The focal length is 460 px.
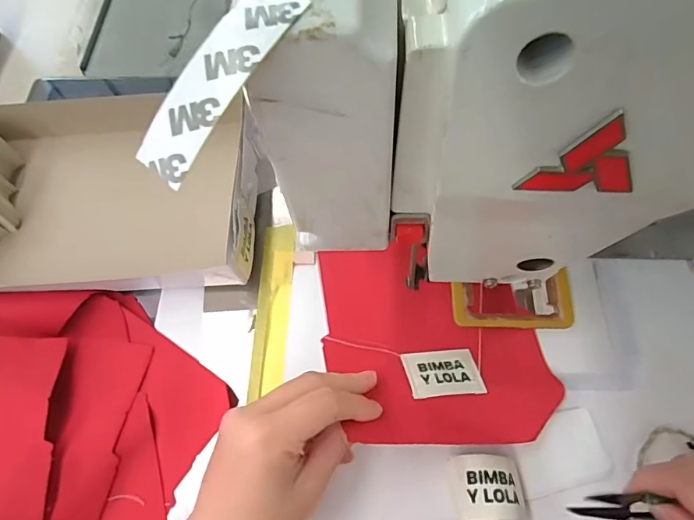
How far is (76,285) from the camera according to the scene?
13.64 inches

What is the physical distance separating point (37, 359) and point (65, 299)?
0.154ft

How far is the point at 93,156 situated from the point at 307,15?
0.364 metres

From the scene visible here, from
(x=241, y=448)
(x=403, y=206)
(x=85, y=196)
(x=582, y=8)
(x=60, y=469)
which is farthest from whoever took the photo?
(x=85, y=196)

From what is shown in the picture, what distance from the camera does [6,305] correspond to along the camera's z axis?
0.329 metres

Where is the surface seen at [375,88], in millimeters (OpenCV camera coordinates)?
(8, -48, 128)

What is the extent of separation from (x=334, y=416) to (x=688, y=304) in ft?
0.892

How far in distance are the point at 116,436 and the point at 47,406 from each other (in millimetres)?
47

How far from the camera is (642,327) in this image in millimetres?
322

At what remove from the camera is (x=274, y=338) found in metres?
0.334

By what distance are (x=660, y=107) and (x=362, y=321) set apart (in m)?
0.231

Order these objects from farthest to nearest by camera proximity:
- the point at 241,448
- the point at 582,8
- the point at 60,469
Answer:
the point at 60,469
the point at 241,448
the point at 582,8

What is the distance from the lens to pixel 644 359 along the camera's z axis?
1.025 ft

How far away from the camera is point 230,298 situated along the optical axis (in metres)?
0.348

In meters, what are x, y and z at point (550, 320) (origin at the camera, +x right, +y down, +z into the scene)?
(0.138, 0.041, 0.308)

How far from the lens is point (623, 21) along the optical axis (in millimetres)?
104

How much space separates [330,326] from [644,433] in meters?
0.216

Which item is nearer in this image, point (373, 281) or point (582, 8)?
point (582, 8)

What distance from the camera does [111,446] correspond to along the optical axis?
29.7 cm

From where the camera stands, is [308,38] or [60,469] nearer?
[308,38]

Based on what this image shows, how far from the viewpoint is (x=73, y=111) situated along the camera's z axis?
16.75 inches

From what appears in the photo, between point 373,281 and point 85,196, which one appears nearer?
point 373,281

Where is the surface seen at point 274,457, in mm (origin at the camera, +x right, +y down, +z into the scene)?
(-35, 94, 218)
